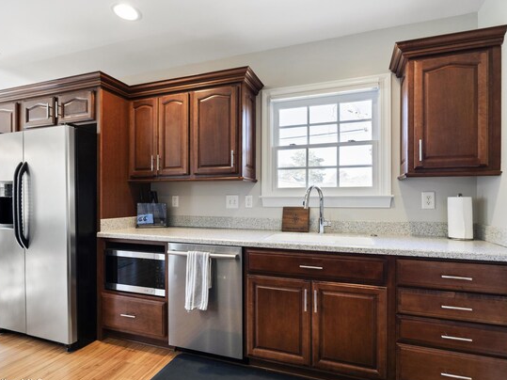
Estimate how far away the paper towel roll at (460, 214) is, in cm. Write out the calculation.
Endpoints: (459, 193), (461, 240)
Actual size ≈ 32.0 cm
Size in the image = sqrt((461 - 459)^2 + (240 - 193)^2) = 47 px
Focal length ≈ 280 px
Distance from the camera = focal length * actual size / size in the image = 280 * 32.0 / 47 = 190.6 cm
